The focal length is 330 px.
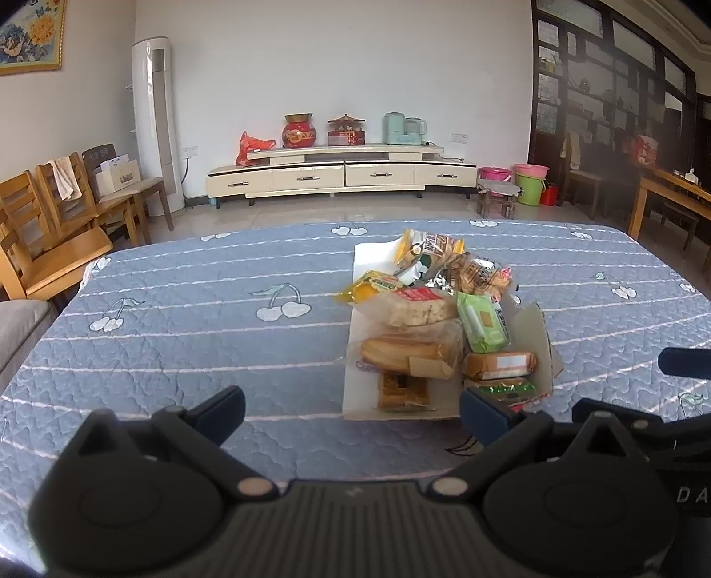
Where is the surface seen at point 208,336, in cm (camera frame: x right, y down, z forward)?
(-16.2, 2.8, 34.6)

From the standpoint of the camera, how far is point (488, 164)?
8.265 feet

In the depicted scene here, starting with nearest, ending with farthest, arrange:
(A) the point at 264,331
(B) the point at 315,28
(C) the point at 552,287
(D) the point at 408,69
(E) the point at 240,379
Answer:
(E) the point at 240,379, (A) the point at 264,331, (C) the point at 552,287, (B) the point at 315,28, (D) the point at 408,69

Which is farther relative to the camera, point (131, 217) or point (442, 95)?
point (442, 95)

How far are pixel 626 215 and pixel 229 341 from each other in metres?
3.600

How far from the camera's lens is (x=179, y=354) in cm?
32.2

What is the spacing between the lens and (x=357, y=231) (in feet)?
1.932

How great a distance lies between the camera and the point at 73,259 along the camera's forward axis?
74.1 centimetres

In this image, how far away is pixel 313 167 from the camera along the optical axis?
7.489 ft

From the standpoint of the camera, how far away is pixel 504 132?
236.3 cm

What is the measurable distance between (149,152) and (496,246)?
2.547 m

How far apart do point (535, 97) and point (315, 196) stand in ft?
7.184

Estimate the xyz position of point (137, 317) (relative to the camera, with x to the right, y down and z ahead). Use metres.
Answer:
(-0.292, 0.008, 0.382)

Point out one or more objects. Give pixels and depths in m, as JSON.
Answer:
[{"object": "brown packet", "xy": [500, 365], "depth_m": 0.236}, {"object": "torn-open cardboard box", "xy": [540, 338], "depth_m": 0.246}, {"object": "cream cabinet", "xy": [342, 171], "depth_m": 2.317}, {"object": "green packet", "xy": [482, 323], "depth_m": 0.263}, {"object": "red-labelled pack", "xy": [418, 307], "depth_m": 0.272}]

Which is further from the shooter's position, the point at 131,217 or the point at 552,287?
the point at 131,217

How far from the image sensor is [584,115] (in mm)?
2241

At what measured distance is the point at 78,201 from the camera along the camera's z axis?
1.412 metres

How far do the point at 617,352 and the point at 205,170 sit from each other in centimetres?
285.9
